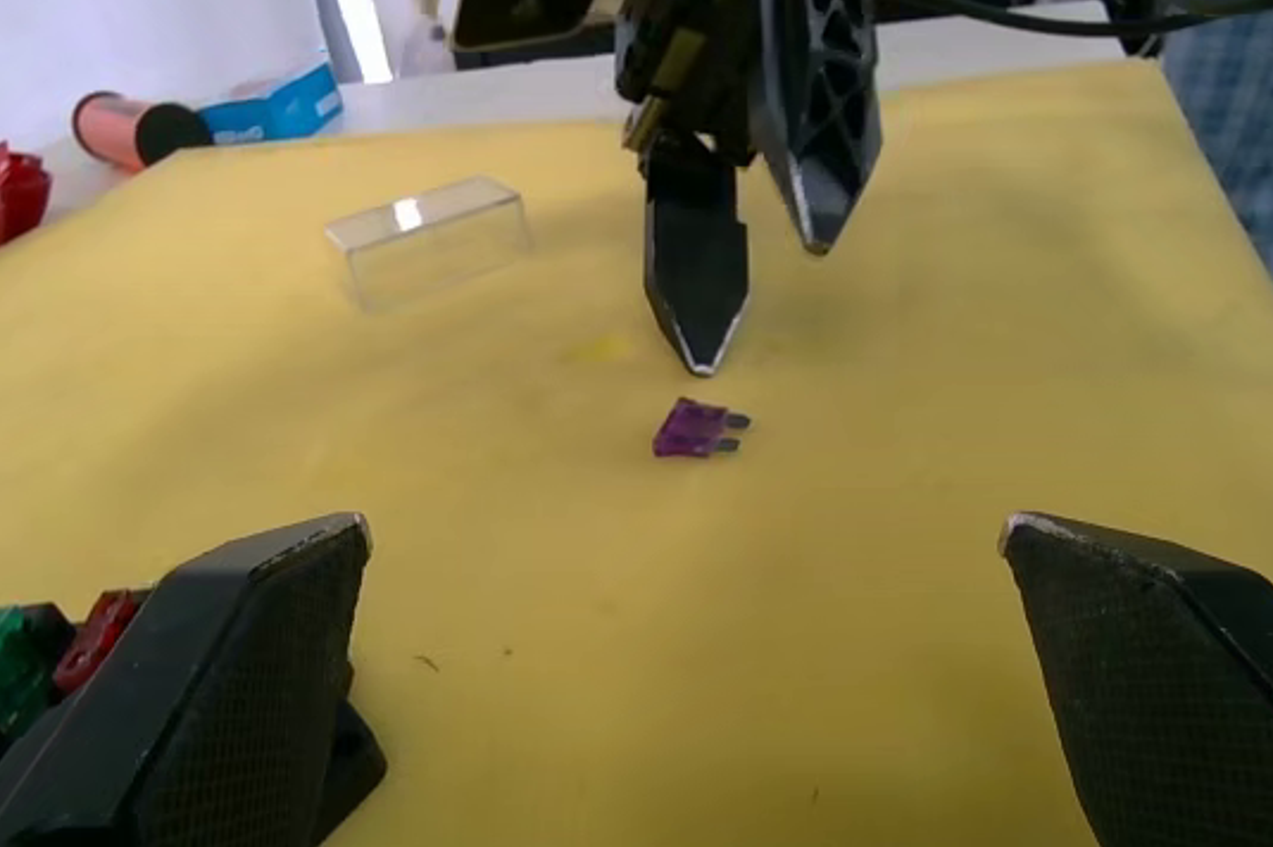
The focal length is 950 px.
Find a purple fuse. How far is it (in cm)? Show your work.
Position in the image: (698, 429)
Endpoints: (662, 427), (745, 427)
Apparent size = 745 − 662 = 83 px
True size ≈ 2.0 cm
Distance from the camera = focal length × true size ÷ apparent size = 950 × 2.0 ÷ 83 = 22.9 cm
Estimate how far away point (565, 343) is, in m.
0.277
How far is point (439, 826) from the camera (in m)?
0.145
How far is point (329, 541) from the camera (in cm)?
8.9
